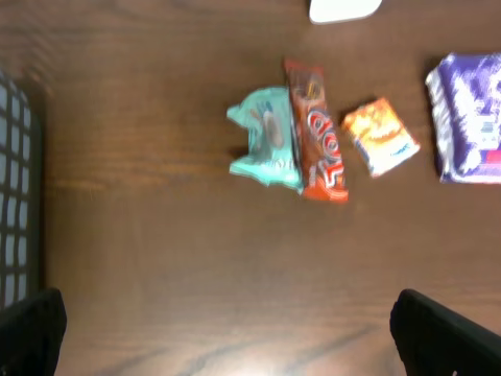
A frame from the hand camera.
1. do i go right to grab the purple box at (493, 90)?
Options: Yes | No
Yes
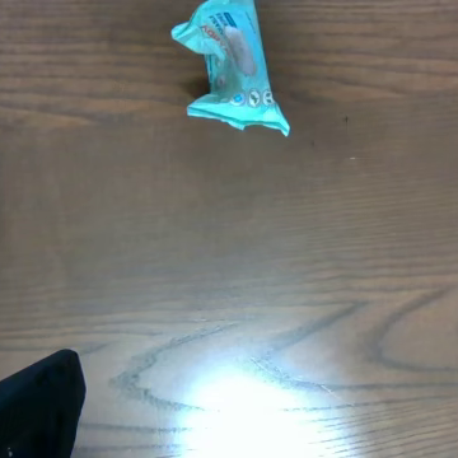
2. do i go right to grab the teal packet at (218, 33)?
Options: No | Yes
No
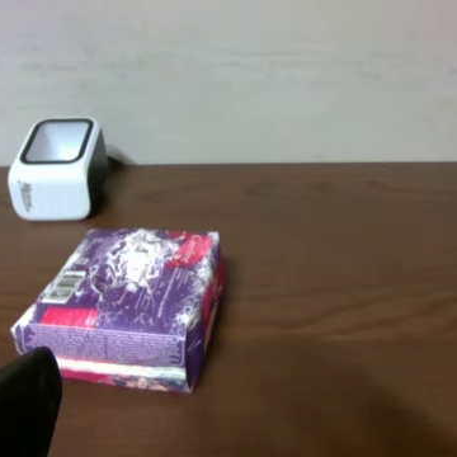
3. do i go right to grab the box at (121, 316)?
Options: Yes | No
No
